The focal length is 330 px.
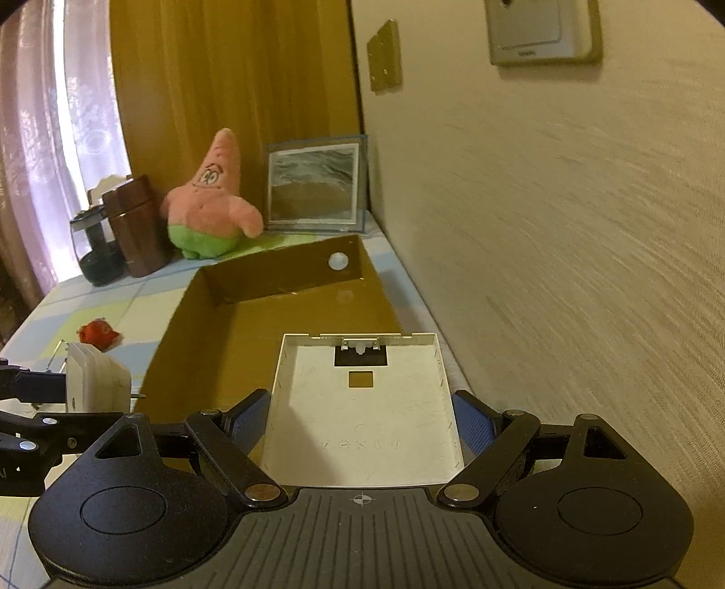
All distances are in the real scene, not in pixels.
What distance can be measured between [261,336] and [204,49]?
1.900ft

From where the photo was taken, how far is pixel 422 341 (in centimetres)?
17.0

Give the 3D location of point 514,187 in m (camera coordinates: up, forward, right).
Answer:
(0.071, 0.171, 0.088)

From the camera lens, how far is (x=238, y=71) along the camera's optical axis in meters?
0.502

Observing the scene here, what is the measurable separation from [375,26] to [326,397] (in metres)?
0.488

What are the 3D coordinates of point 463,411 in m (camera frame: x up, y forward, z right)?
(-0.037, 0.119, 0.038)

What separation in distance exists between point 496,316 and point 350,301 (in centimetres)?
21.6

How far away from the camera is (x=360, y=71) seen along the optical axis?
533mm

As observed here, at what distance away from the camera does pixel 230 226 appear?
1.824ft

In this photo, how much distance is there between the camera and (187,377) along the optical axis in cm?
30.4

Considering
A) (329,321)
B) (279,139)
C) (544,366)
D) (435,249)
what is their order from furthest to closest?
(279,139)
(329,321)
(435,249)
(544,366)

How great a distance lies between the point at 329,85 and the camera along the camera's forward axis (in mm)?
551

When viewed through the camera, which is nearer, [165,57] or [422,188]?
[422,188]

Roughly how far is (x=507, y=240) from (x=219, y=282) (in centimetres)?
35.9

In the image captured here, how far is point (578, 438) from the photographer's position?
0.069 metres

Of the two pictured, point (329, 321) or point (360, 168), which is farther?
point (360, 168)

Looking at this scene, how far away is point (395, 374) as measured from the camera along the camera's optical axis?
158mm

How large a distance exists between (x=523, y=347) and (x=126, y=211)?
67.8 cm

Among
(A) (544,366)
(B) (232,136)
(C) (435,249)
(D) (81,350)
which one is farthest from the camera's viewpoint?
(B) (232,136)

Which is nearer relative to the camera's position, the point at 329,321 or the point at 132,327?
the point at 329,321

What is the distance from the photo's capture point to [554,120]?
0.118m

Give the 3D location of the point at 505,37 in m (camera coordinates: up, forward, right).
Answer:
(0.139, 0.117, 0.074)

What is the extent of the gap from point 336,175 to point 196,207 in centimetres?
25.2
